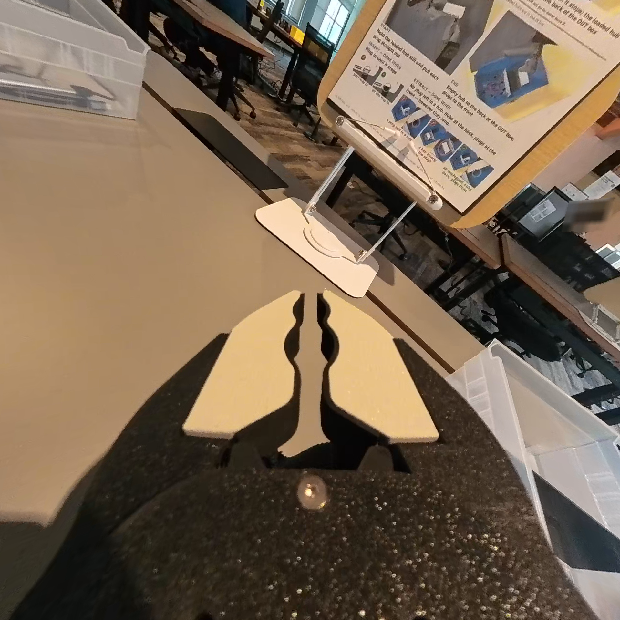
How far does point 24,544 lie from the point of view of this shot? Around 13.4 cm.
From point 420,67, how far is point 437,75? Roughly 2.7 cm.
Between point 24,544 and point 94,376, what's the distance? Estimated: 9.3 cm.
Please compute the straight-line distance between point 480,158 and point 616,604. Close to 52.6 cm.
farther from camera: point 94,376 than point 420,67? No.
